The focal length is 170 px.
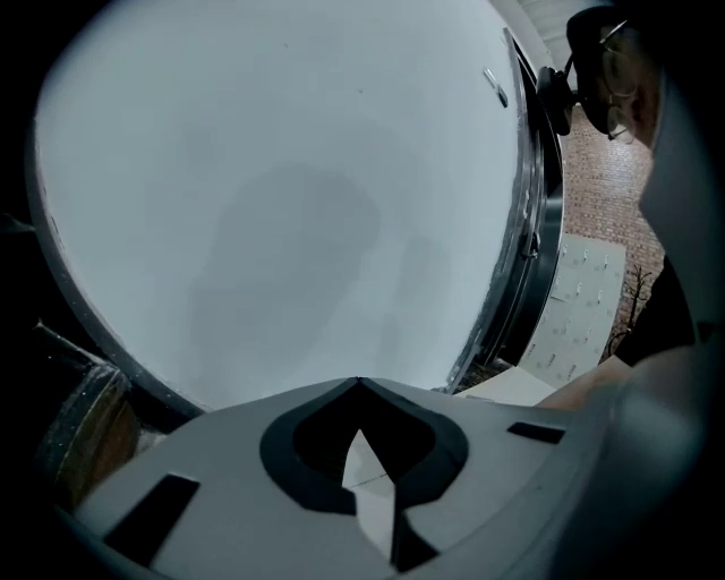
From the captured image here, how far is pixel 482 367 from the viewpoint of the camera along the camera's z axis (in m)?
1.266

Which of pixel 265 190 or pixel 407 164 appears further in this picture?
pixel 407 164

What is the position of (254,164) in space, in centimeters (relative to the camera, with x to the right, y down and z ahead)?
(-14.1, -15.5, 17.2)

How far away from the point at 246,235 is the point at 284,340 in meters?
0.168

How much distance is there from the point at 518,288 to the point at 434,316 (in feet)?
4.395

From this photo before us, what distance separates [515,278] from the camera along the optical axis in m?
1.150

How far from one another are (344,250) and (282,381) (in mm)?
256

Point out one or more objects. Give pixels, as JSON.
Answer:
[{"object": "small fitting", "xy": [495, 84]}]

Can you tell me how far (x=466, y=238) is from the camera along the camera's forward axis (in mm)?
398

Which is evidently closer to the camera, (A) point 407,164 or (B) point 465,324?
(A) point 407,164

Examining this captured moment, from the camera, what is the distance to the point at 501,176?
43.3 centimetres

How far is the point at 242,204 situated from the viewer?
18.1 centimetres

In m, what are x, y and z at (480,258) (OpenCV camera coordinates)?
(0.355, -0.078, 0.456)

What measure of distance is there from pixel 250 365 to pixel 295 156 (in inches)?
12.71

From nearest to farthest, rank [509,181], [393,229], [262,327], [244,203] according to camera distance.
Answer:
1. [244,203]
2. [262,327]
3. [393,229]
4. [509,181]

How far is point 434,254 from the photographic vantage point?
13.99 inches

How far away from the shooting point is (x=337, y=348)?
0.303 meters

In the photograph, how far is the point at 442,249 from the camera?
0.364m
